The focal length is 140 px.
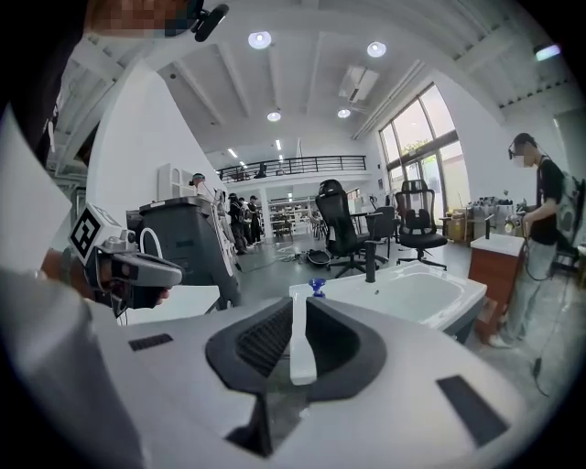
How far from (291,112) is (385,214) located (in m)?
6.207

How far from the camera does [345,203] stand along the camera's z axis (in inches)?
48.49

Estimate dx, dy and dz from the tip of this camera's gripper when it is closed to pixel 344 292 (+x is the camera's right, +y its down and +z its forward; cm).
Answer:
(19.4, 18.8, 38.8)

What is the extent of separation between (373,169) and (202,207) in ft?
21.938

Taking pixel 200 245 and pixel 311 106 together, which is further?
pixel 311 106

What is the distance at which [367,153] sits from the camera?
18.400ft

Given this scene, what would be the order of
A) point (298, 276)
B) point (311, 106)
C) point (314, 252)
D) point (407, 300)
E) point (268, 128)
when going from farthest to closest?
1. point (268, 128)
2. point (311, 106)
3. point (314, 252)
4. point (298, 276)
5. point (407, 300)

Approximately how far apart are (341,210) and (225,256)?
1.233 metres

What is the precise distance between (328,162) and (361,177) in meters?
1.690

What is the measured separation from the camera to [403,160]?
12.611 ft

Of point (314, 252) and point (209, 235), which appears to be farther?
point (314, 252)

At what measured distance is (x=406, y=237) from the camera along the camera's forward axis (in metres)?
1.325

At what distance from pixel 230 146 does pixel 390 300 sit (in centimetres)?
722.2

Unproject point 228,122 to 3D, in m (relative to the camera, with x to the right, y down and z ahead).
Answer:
(-2.914, -4.645, 4.648)

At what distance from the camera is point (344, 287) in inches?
20.72

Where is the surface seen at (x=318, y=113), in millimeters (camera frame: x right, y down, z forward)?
(950, -5183, 4955)

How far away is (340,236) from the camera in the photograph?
1.389 m

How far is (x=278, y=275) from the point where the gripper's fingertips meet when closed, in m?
1.909

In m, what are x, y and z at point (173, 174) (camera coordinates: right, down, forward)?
(-1.957, -0.896, 1.672)

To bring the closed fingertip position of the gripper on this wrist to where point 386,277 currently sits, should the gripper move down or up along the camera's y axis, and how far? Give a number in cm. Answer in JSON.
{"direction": "down", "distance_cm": 15.4}

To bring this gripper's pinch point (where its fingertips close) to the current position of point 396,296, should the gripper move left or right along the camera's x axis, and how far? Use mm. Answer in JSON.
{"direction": "right", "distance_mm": 429}

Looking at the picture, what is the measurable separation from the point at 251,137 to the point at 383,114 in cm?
554.7

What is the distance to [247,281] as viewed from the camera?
1763 mm

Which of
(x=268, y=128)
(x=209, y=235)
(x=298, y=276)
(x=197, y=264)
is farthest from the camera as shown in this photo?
(x=268, y=128)

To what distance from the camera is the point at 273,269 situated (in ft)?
7.049

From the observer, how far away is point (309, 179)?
19.615 feet
